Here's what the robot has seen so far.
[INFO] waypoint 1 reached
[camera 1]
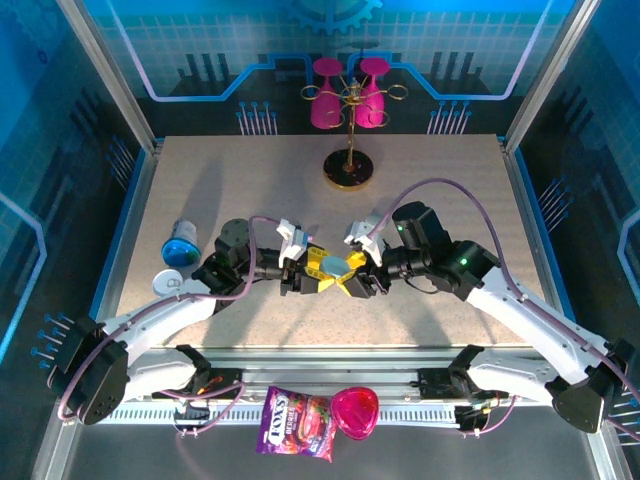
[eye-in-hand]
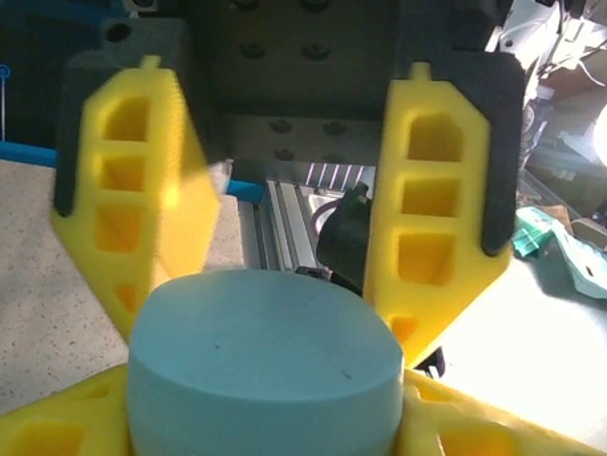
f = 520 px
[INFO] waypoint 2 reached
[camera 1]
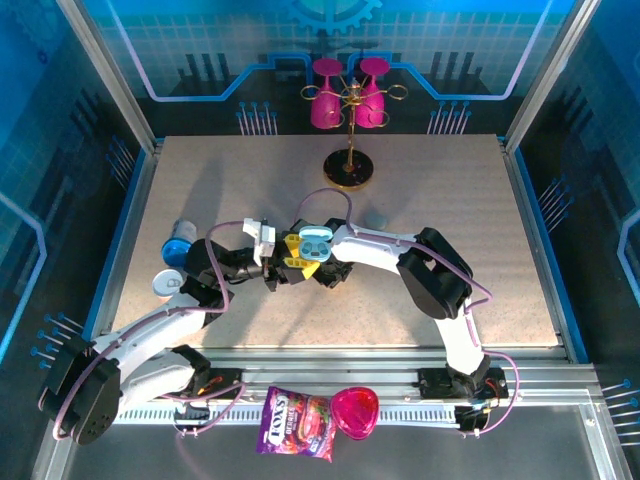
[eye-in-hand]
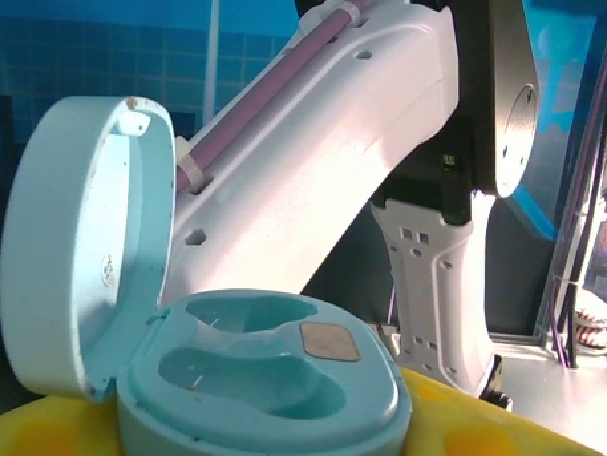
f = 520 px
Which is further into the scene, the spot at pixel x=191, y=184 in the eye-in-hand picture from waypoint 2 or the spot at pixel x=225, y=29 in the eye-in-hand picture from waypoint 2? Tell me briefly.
The spot at pixel x=225, y=29 in the eye-in-hand picture from waypoint 2 sits farther back.
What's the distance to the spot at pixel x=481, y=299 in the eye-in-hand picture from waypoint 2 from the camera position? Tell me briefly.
Looks like 35.9 cm.
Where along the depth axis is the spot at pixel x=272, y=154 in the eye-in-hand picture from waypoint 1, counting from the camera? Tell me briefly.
Its depth is about 16.5 cm.
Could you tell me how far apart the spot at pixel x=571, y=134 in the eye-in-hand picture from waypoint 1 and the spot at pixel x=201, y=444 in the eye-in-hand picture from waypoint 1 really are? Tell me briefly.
Approximately 124.0 cm.
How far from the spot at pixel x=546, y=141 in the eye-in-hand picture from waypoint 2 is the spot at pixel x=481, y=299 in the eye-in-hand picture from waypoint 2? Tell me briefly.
Estimated: 46.2 cm.
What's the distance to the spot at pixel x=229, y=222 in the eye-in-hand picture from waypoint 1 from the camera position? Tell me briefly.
63.4 cm or so.
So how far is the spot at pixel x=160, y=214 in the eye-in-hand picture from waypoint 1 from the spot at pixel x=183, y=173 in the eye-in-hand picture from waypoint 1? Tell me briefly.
Roughly 1.7 cm.
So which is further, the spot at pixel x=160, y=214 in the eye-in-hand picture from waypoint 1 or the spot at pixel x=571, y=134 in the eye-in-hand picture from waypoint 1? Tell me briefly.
I think the spot at pixel x=571, y=134 in the eye-in-hand picture from waypoint 1.
